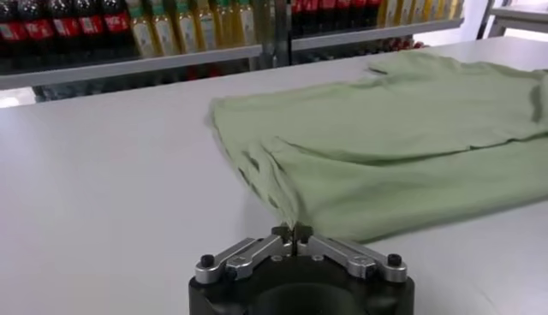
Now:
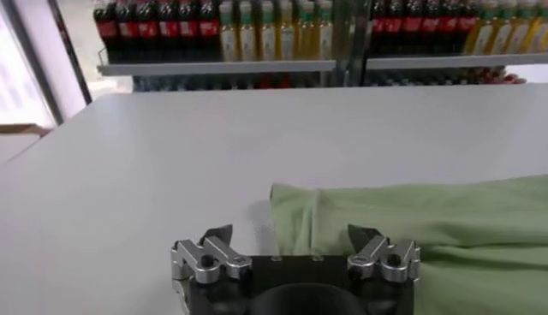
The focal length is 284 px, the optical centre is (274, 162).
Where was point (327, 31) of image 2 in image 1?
[248, 15]
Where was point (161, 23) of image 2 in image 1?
[55, 21]
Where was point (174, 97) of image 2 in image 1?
[85, 103]
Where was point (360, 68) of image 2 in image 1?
[287, 50]
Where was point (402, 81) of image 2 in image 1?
[328, 58]
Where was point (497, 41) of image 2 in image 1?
[402, 13]
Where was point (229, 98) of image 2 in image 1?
[153, 96]
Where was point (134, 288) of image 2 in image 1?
out of view
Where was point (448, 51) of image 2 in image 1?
[364, 25]
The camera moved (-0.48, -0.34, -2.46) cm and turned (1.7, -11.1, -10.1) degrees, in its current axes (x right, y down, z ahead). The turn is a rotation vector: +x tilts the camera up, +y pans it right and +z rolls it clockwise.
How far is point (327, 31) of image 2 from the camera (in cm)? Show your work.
In image 1: (248, 15)
Lens distortion: small
Corrected for the turn = (248, 15) rotated by (-1.7, 11.1, 10.1) degrees = (328, 27)
Disparity in y = 27 - 31 = -4 px, too small to triangulate
Depth by eye ~ 105.4 cm
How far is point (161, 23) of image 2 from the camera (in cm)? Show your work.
In image 1: (55, 21)
Lens distortion: small
Corrected for the turn = (55, 21) rotated by (-1.7, 11.1, 10.1) degrees = (157, 18)
Disparity in y = 18 - 23 = -5 px, too small to triangulate
Depth by eye ~ 99.6 cm
